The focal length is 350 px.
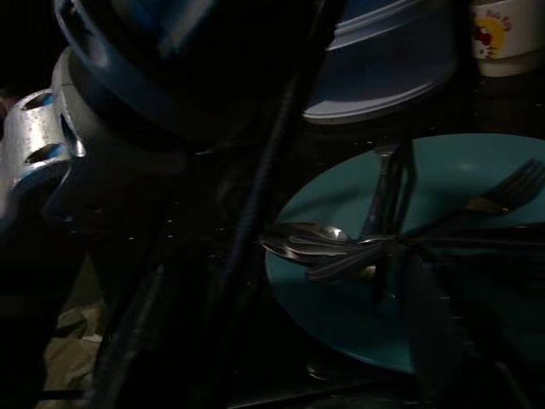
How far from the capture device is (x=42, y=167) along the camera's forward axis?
0.118 metres

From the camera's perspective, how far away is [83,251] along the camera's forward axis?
16.2 centimetres

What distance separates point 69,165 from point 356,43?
36.5 cm

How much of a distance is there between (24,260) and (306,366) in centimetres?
14.4

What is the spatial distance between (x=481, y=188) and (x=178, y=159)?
0.223m

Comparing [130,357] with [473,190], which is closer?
[130,357]

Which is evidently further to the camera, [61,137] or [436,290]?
[61,137]

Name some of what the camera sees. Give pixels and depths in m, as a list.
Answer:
- fork (502, 192): 0.233 m
- plate (358, 316): 0.191 m

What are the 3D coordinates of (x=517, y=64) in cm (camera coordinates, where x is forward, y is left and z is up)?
(38.6, -27.7, 14.8)

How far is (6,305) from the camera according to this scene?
0.161m

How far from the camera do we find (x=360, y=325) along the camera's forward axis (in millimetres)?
185

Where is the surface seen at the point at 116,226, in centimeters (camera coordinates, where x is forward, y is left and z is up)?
(15.0, 6.8, -1.3)

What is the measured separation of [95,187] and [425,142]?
275mm

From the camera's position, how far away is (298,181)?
0.366 meters

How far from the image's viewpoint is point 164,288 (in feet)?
0.238

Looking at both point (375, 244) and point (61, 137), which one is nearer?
point (61, 137)

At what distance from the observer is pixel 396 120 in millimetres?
412

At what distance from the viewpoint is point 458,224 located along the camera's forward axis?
0.225 metres
